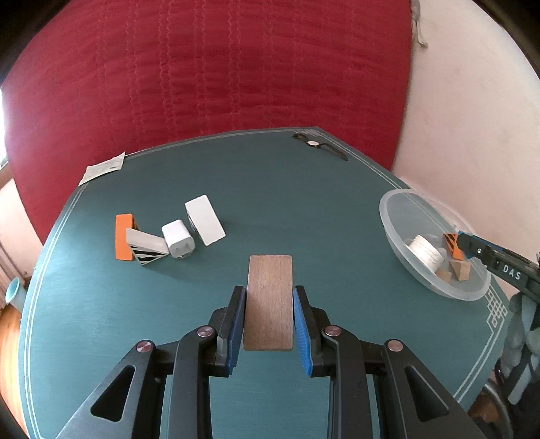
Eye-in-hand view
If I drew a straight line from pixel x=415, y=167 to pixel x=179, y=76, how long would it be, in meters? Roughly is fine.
The distance is about 1.03m.

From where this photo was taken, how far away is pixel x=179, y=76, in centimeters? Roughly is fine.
41cm.

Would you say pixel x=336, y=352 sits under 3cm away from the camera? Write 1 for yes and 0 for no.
0

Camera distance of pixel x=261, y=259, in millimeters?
Somewhere near 131mm.

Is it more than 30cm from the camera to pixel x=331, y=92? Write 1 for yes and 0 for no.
1

